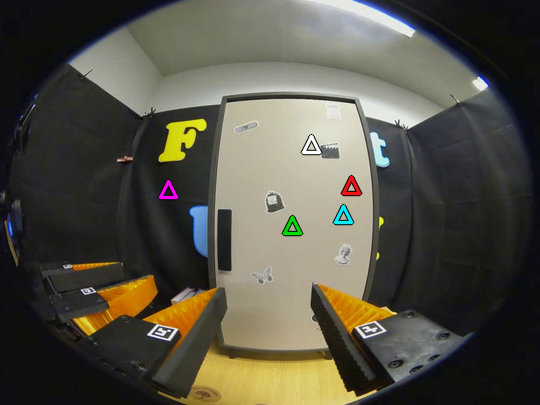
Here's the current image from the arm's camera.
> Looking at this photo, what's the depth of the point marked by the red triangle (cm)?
36.1 cm
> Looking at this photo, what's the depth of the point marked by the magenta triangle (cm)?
85.3 cm
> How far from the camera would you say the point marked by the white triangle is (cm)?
38.5 cm
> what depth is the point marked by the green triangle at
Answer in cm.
37.1 cm
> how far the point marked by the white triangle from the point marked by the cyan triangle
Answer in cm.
18.9 cm
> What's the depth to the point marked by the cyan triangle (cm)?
35.8 cm
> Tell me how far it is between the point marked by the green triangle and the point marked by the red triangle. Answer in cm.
16.1 cm
